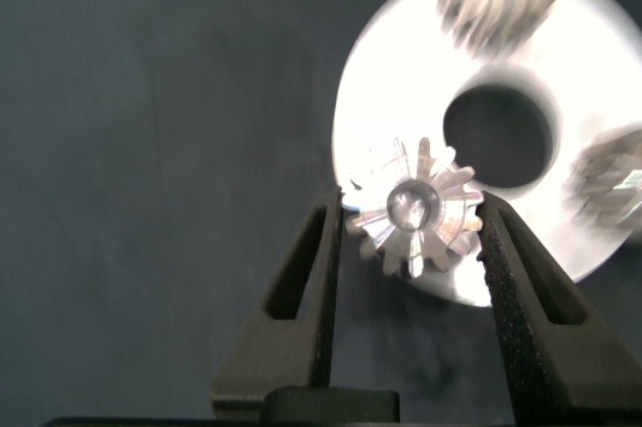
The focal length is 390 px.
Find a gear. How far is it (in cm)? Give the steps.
Position in the image: (412, 200)
Edge pixels: (376, 169), (455, 253)
Size in pixels = √((455 − 376)² + (253 − 169)²) = 115 px
Real size ≈ 3.4 cm
Distance = focal length × real size ÷ size in pixels = 390 × 3.4 ÷ 115 = 11.5 cm
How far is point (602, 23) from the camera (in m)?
0.16
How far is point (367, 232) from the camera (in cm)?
11.4
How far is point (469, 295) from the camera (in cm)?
16.2
